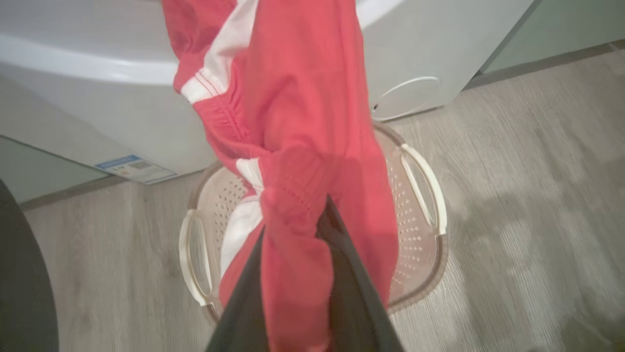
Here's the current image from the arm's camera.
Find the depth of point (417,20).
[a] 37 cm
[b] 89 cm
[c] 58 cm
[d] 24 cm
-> d
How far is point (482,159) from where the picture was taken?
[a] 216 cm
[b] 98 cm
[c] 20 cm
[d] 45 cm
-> d
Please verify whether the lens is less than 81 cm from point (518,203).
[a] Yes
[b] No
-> a
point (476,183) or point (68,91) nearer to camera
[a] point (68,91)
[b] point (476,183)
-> a
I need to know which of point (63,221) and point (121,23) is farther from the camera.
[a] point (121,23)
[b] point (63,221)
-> b
